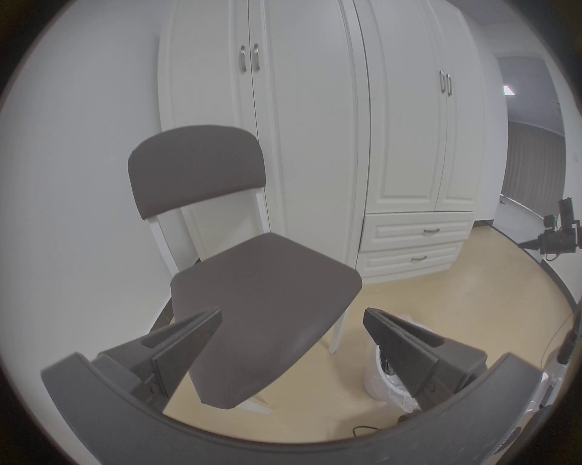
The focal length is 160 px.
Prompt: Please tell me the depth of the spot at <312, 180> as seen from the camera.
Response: 56.5 cm

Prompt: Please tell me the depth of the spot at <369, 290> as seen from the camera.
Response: 79.7 cm

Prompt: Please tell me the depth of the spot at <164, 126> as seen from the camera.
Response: 43.9 cm

